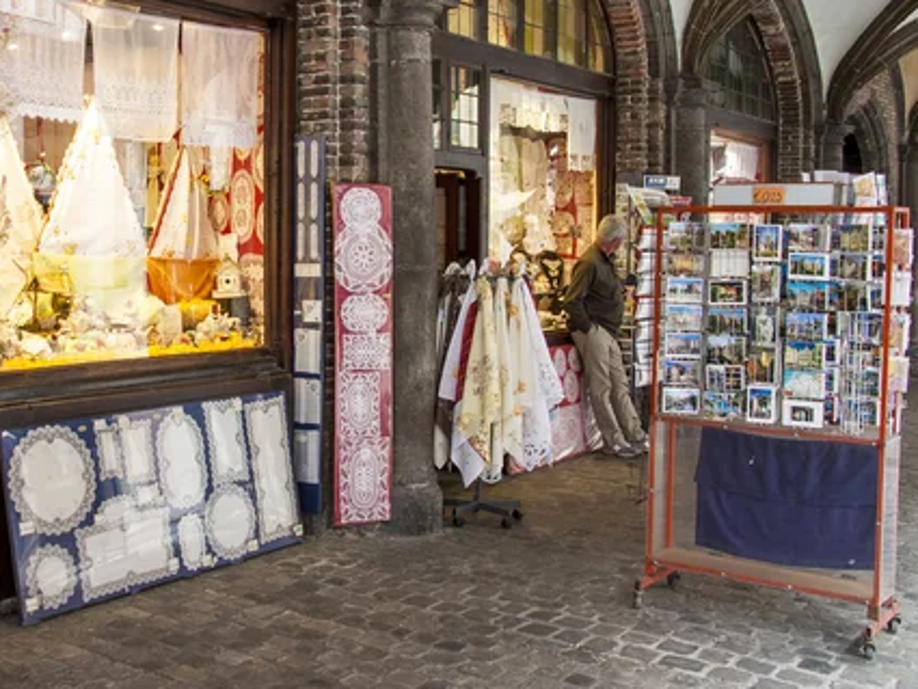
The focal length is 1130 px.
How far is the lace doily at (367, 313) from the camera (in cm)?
682.4
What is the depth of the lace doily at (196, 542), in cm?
608.6
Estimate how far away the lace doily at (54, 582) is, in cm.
541.4
